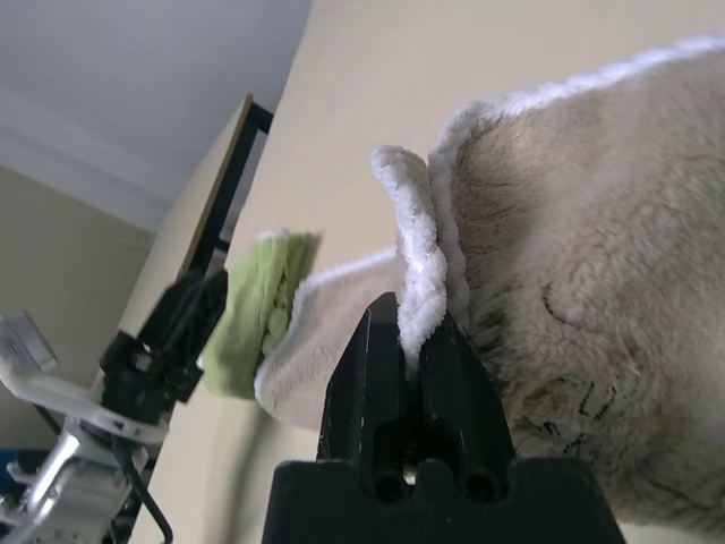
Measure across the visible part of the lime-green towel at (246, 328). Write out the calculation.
True size ≈ 15.1 cm
Edge pixels: (222, 394), (284, 231)
Size in the image = √((284 − 222)² + (394 − 231)²) = 174 px
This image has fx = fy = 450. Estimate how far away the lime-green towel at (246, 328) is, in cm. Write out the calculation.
Depth = focal length × true size ÷ size in the image = 450 × 15.1 ÷ 174 = 39.1 cm
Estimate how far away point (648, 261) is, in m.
0.117
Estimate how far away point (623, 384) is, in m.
0.108
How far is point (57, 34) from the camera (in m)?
1.501
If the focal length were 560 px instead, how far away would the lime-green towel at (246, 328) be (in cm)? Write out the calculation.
Depth = focal length × true size ÷ size in the image = 560 × 15.1 ÷ 174 = 48.6 cm
